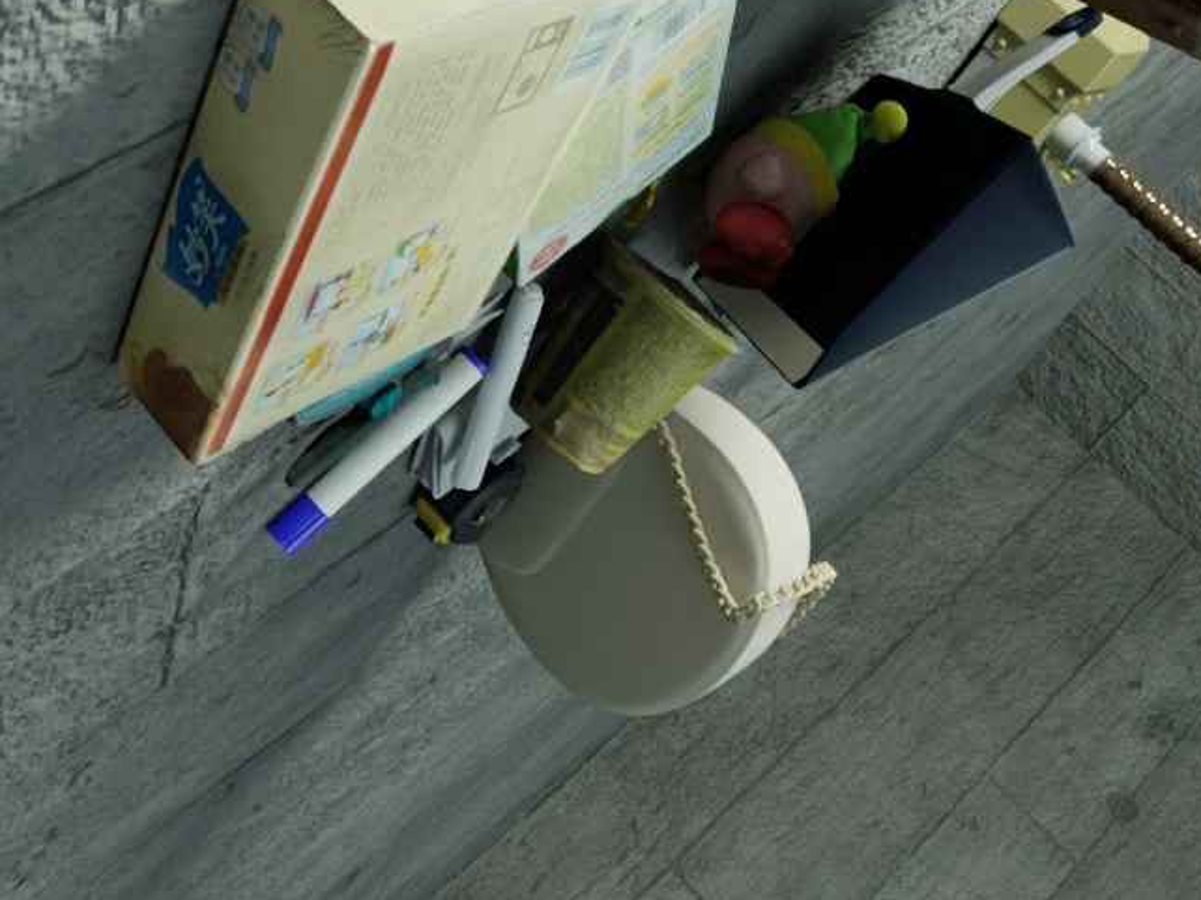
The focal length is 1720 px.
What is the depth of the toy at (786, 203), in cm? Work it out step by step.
Edge pixels: (883, 100), (724, 284)
Actual size across the line of sight ≈ 14.4 cm
Size in the image = √((883 - 724)² + (284 - 100)²) = 243 px
Depth = focal length · actual size / size in the image = 1720 · 14.4 / 243 = 101.9 cm
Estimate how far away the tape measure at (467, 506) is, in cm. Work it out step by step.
Edge pixels: (412, 507), (523, 473)
Actual size across the line of sight ≈ 7.2 cm
Size in the image = √((523 - 412)² + (507 - 473)²) = 116 px
Depth = focal length · actual size / size in the image = 1720 · 7.2 / 116 = 106.8 cm
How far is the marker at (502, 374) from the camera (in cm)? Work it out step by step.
Edge pixels: (532, 283), (462, 490)
Actual size across the line of sight ≈ 11.9 cm
Size in the image = √((532 - 462)² + (490 - 283)²) = 219 px
Depth = focal length · actual size / size in the image = 1720 · 11.9 / 219 = 93.5 cm
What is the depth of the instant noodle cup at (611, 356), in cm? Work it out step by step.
Edge pixels: (683, 282), (545, 442)
Actual size across the line of sight ≈ 11.7 cm
Size in the image = √((683 - 545)² + (442 - 282)²) = 211 px
Depth = focal length · actual size / size in the image = 1720 · 11.7 / 211 = 95.4 cm
